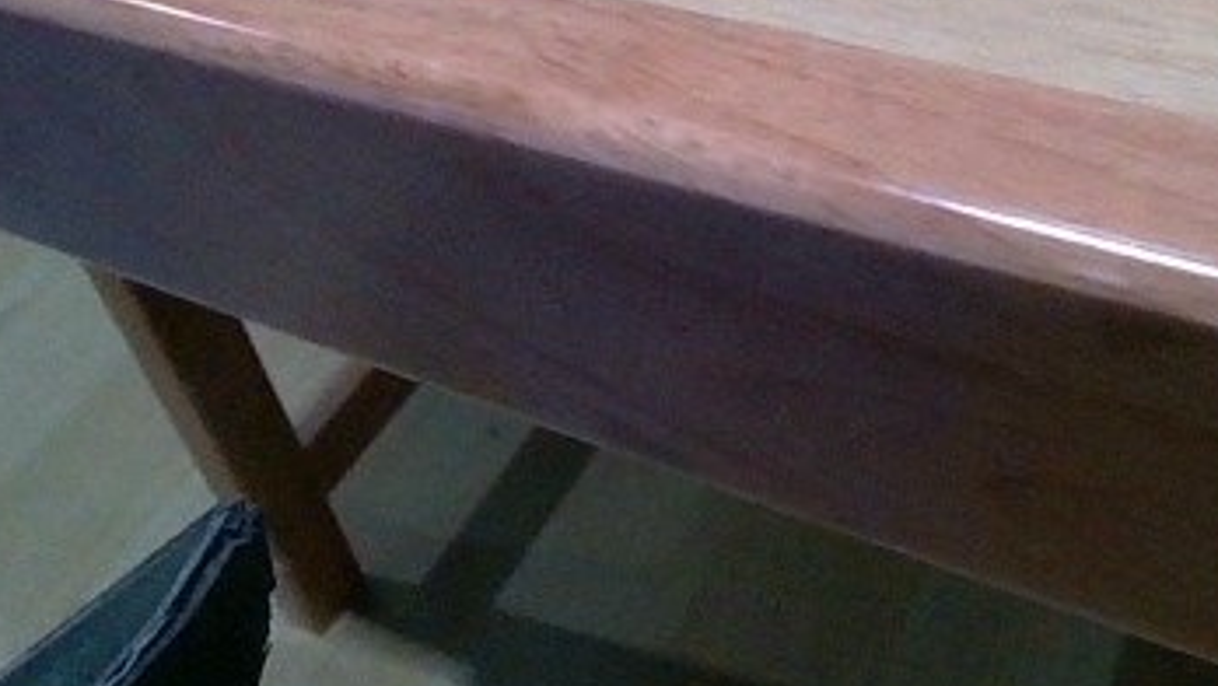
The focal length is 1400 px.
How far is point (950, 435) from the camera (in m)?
0.122
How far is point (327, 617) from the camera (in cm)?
96.7
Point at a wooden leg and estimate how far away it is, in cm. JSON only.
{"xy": [201, 358], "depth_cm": 76.2}
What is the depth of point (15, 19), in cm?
15.1
